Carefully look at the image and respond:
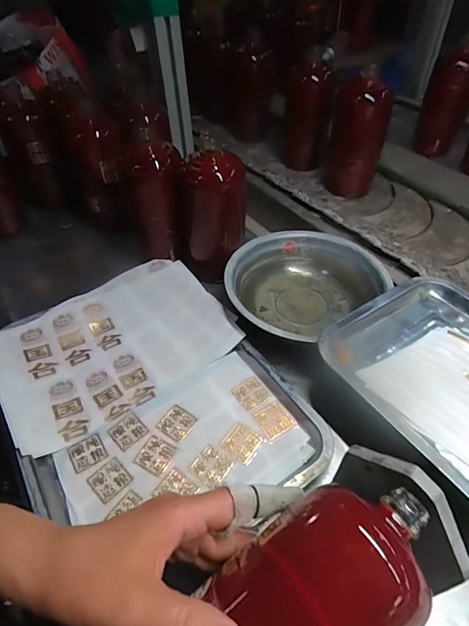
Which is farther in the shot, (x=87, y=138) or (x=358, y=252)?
(x=87, y=138)

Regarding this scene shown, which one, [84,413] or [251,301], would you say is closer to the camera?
[84,413]

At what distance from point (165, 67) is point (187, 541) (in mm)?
770

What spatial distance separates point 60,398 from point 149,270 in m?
0.21

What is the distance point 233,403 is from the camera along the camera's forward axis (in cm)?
40.9

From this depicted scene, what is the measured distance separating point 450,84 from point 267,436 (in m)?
0.75

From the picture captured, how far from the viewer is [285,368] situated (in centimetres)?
43.8

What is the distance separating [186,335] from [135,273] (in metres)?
0.14

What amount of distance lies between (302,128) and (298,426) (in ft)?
2.00

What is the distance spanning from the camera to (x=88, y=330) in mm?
476

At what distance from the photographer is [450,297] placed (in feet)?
1.47

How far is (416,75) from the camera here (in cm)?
103.8

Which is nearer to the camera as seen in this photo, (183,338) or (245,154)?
(183,338)

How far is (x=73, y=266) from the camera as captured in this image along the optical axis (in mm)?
613

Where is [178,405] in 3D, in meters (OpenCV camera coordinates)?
(-0.060, 0.100, 0.407)

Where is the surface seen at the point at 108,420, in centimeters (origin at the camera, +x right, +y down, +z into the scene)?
(-13.3, 11.3, 39.6)

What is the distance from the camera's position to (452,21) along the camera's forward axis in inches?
36.93

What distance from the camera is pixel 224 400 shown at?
0.41 m

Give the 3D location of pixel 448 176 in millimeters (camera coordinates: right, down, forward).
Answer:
(426, -272, 750)

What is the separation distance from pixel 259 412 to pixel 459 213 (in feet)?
1.62

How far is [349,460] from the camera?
28.0 centimetres

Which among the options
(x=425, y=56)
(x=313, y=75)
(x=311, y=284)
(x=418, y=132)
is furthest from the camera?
(x=425, y=56)

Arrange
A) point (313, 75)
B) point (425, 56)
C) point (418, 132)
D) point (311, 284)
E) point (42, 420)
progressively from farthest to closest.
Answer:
point (425, 56), point (418, 132), point (313, 75), point (311, 284), point (42, 420)
